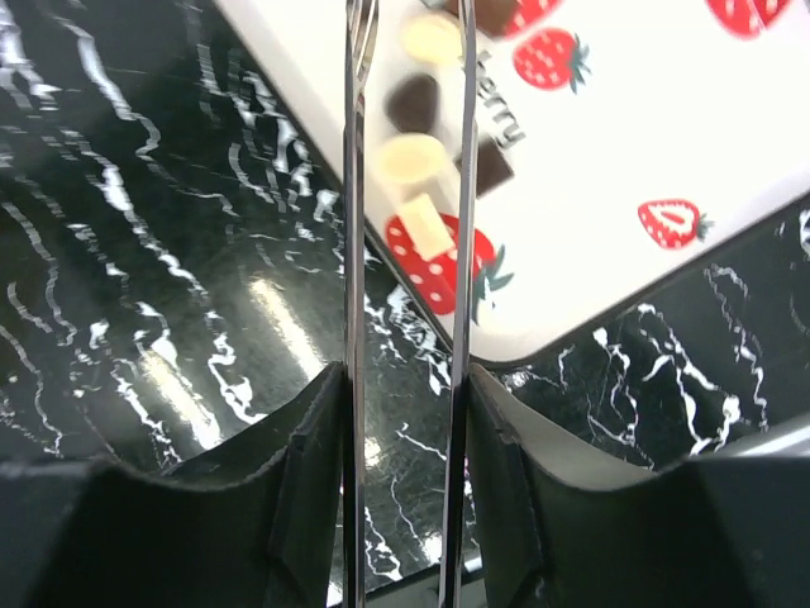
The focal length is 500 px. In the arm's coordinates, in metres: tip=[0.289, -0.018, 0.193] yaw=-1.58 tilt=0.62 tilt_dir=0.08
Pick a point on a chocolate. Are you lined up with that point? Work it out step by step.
Chocolate: pixel (413, 101)
Where the gripper would land if lowered vertically: (423, 274)
Gap right in the picture ≈ -0.006 m
Gap up in the picture ≈ 0.102 m
Picture right, in the arm's axes = (cos(yaw), sin(yaw)) = (cos(-1.58), sin(-1.58)) = (-0.009, -1.000)
Picture up, in the arm's axes = (-sin(yaw), cos(yaw)) = (1.000, -0.009)
Move = gap right · picture right + gap up · picture up = -0.006 · (-0.009, -1.000) + 0.102 · (1.000, -0.009) = (0.102, 0.005) m
Goal = tip + move = (0.289, -0.018) + (0.102, 0.005) = (0.391, -0.013) m
Distance to move = √(0.102² + 0.005²) = 0.102 m
Lined up (within 0.02 m)? 0.102 ≥ 0.02, so no
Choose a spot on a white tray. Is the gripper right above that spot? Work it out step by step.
White tray: pixel (608, 139)
Where the gripper would land if lowered vertically: (423, 274)
Gap right in the picture ≈ 0.108 m
Gap up in the picture ≈ 0.081 m
Picture right, in the arm's axes = (cos(yaw), sin(yaw)) = (cos(-1.58), sin(-1.58)) = (-0.009, -1.000)
Picture up, in the arm's axes = (-sin(yaw), cos(yaw)) = (1.000, -0.009)
Move = gap right · picture right + gap up · picture up = 0.108 · (-0.009, -1.000) + 0.081 · (1.000, -0.009) = (0.080, -0.109) m
Goal = tip + move = (0.289, -0.018) + (0.080, -0.109) = (0.369, -0.127) m
Distance to move = √(0.080² + (-0.109)²) = 0.135 m
Lined up (within 0.02 m)? 0.135 ≥ 0.02, so no
